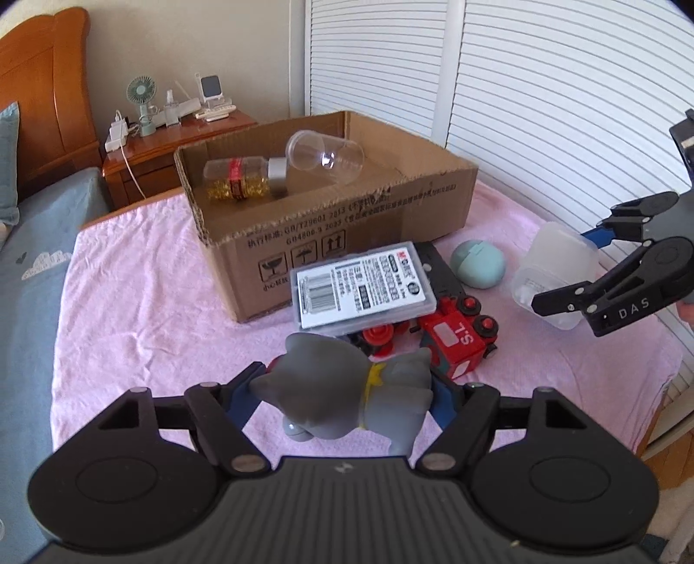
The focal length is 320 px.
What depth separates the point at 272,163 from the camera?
31.0 centimetres

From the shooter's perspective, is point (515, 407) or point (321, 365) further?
point (321, 365)

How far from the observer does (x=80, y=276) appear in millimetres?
265

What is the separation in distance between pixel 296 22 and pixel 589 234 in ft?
4.24

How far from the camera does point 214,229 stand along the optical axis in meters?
0.29

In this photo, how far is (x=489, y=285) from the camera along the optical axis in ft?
0.84

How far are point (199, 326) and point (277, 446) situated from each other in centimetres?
11.3

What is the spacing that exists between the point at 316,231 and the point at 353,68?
93.4 centimetres

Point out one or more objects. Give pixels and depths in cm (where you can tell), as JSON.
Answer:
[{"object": "grey cat figurine", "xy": [347, 391], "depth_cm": 11.7}, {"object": "glitter jar", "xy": [243, 182], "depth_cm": 31.0}, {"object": "cardboard box", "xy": [347, 234], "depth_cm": 23.3}, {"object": "frosted plastic tub", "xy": [551, 269], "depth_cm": 20.0}, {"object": "clear cup", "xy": [325, 159]}, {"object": "pink cover", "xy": [143, 313], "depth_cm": 23.5}]

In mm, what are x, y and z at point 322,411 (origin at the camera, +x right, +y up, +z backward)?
(-8, -45, -116)

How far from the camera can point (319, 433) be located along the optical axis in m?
0.12

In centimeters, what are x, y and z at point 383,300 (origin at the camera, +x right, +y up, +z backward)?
(2.5, -0.6, -19.3)

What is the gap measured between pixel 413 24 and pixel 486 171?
16.75 inches

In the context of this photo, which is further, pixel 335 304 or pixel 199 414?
pixel 335 304

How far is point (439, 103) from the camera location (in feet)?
2.03

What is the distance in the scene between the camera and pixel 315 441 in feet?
0.57

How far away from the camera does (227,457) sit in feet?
0.20

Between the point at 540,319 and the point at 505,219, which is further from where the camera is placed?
the point at 505,219
